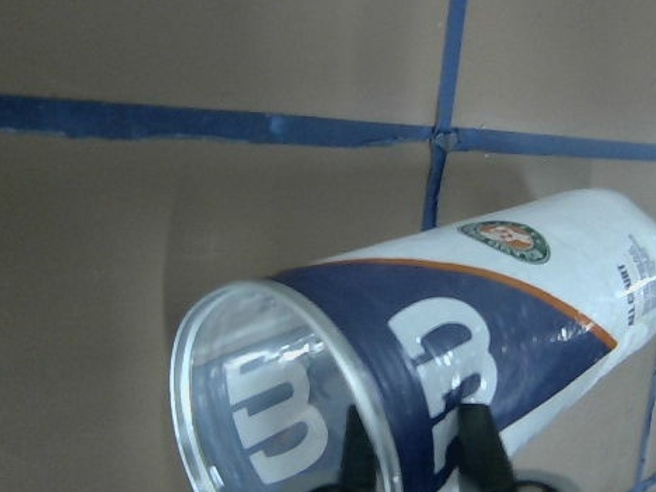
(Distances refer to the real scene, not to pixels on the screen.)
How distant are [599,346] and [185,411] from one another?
0.420ft

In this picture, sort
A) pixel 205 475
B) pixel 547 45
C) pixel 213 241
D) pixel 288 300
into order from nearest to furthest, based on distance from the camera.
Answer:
pixel 288 300 < pixel 205 475 < pixel 213 241 < pixel 547 45

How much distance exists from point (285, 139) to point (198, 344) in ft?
0.25

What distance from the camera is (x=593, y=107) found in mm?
340

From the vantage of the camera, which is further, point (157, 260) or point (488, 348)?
point (157, 260)

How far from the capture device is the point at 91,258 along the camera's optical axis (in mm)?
195

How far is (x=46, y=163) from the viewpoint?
18.0cm

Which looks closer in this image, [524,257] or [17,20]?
[17,20]

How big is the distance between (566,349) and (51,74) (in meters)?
0.16

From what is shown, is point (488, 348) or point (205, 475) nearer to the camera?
point (488, 348)

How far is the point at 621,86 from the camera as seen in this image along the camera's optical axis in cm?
35.2

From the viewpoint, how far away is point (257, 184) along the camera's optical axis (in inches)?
8.77

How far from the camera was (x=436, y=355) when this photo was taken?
15.4 centimetres

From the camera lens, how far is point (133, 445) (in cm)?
21.8

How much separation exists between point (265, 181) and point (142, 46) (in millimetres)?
60

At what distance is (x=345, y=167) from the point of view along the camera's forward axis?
24.5 centimetres

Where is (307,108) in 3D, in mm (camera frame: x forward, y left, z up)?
(228, 7, 49)

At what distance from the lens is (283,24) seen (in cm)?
21.3

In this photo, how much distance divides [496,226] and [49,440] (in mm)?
151

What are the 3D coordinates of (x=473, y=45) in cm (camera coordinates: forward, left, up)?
(27.1, -6.2, 8.6)

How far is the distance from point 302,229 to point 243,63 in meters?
0.06

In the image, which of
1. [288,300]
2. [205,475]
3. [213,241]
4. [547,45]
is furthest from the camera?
[547,45]

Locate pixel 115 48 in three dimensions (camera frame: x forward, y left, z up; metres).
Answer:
(0.183, 0.060, 0.056)
